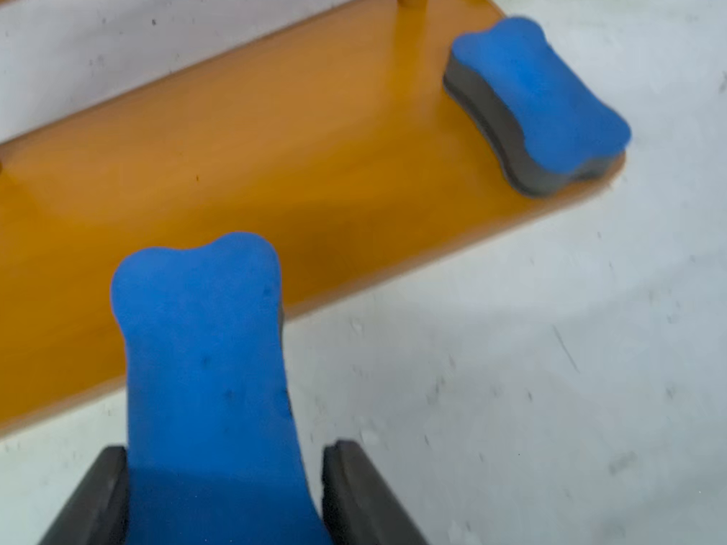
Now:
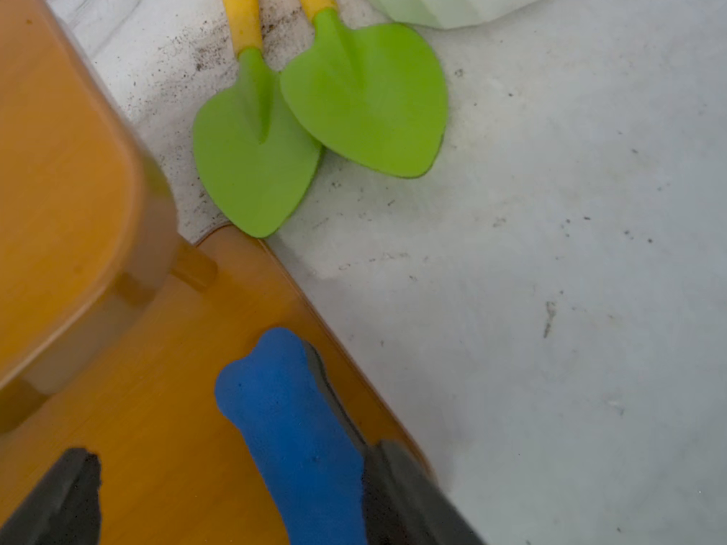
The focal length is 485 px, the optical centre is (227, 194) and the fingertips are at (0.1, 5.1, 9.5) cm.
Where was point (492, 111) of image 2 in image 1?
out of view
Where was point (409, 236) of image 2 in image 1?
[608, 14]
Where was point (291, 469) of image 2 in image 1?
[527, 94]
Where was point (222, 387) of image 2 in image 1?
[459, 46]
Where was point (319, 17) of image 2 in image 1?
out of view
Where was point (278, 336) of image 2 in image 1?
[518, 21]
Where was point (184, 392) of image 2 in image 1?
[391, 70]
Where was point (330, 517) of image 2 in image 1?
[563, 123]
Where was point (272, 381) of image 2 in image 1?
[511, 46]
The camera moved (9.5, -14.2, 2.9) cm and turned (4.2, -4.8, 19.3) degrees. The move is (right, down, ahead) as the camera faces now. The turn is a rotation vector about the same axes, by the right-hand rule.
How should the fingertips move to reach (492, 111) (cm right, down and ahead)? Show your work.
In image 1: out of view, so can't triangulate
Depth by eye ≈ 20.8 cm
Right of the camera ≈ 11.4 cm
Down from the camera ≈ -3.3 cm
From the fingertips = (right, down, depth) - fingertips = (11.4, -3.3, 20.8) - (0.1, 5.1, 9.5) = (11.3, -8.4, 11.3) cm
Between the fingers? no
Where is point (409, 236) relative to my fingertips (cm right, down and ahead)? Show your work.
In image 1: (608, 14)
Lens distortion: small
Without the rotation = (608, 14) rotated by (-4.2, 4.8, -19.3) degrees = (583, -82)
Disparity in y = -82 - 236 = -318 px
Pixels from centre = -82 - 194 = -276 px
Depth = (focal length × move down - pixels from centre × move ahead) / disparity = (485 × (-14.2) - (-276) × 2.9) / (-318) = (-6887 - (-800.4)) / (-318) = -6086.6 / (-318) = 19.1 cm
Right of the camera = (x - centre x) × depth / focal length = (409 - 227) × 19.1 / 485 = 7.2 cm
Down from the camera = (y - centre y) × depth / focal length = (236 - 194) × 19.1 / 485 = 1.7 cm
From the fingertips = (right, down, depth) - fingertips = (7.2, 1.7, 19.1) - (0.1, 5.1, 9.5) = (7.1, -3.4, 9.6) cm
Between the fingers? no
